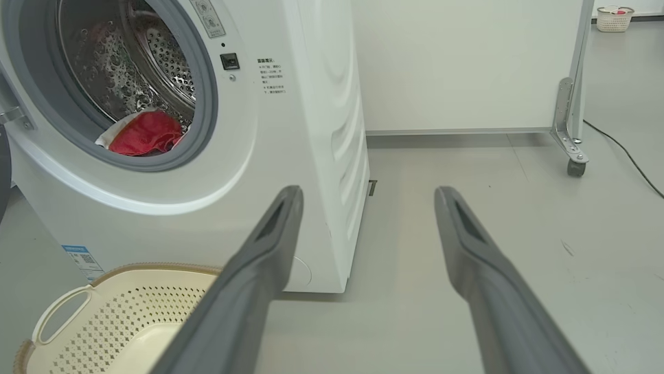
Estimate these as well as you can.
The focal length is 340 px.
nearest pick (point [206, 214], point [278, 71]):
point [278, 71]
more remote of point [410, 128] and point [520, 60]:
point [410, 128]
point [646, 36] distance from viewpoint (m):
2.002
